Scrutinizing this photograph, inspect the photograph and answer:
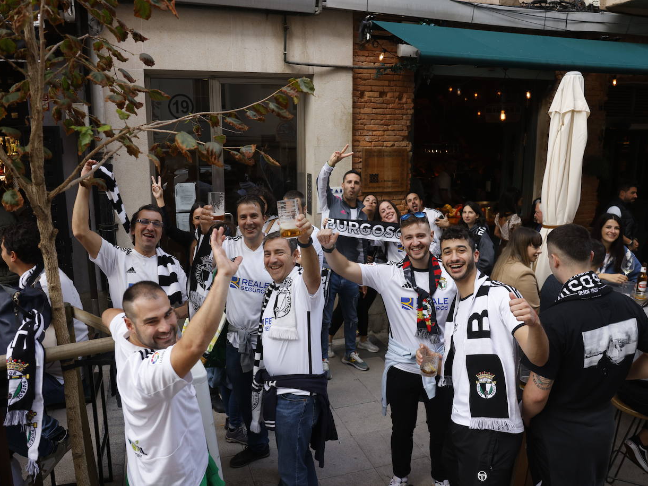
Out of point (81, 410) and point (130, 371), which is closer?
point (130, 371)

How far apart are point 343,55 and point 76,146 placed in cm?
387

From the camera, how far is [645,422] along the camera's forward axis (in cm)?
426

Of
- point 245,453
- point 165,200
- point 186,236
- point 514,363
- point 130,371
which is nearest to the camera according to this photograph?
point 130,371

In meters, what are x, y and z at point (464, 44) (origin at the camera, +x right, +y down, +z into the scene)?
(1.94, -2.75, 7.18)

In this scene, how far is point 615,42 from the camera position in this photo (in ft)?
29.1

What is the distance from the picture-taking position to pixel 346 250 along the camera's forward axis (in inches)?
242

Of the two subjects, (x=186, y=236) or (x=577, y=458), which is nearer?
(x=577, y=458)

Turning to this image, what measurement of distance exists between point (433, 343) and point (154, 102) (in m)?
5.34

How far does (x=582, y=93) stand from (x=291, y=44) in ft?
12.4

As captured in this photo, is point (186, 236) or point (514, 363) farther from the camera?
point (186, 236)

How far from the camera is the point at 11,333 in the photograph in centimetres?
293

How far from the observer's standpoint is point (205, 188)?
24.2ft

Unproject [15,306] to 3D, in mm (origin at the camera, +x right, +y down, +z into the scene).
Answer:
(-1716, 356, 2826)

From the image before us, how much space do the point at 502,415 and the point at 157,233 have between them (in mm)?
2968

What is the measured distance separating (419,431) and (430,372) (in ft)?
5.60

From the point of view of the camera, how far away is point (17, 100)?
8.03 ft

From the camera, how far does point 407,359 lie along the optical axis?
11.8ft

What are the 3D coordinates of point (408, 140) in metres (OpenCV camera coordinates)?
(1.34, -1.62, 8.21)

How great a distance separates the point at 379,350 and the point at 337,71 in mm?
3959

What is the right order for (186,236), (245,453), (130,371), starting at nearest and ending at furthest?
(130,371), (245,453), (186,236)

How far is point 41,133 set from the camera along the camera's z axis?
7.96ft

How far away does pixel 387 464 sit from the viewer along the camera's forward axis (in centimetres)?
430
